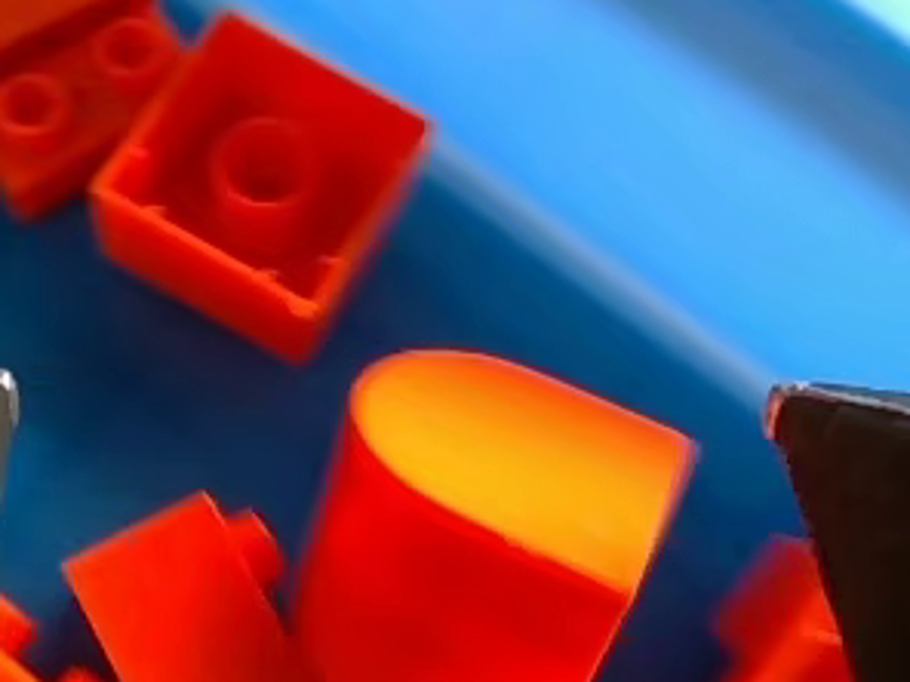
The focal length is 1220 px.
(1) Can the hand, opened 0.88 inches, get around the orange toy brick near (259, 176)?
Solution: No.
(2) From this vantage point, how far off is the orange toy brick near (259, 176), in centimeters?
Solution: 15.9
